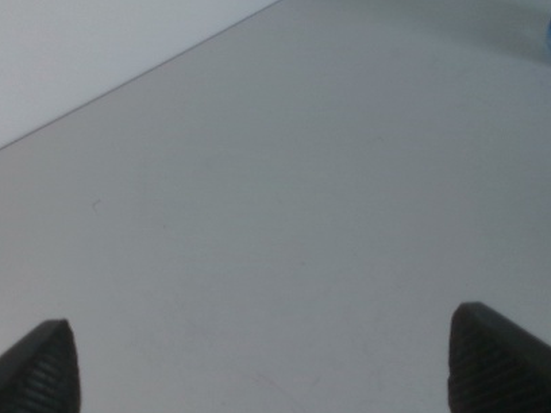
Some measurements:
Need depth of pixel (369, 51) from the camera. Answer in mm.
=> 617
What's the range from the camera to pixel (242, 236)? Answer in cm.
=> 53.5
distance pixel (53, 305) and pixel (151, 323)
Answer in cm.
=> 9.2
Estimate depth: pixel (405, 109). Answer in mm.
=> 578
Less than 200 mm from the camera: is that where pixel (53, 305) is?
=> No.
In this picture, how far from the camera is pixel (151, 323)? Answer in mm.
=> 505
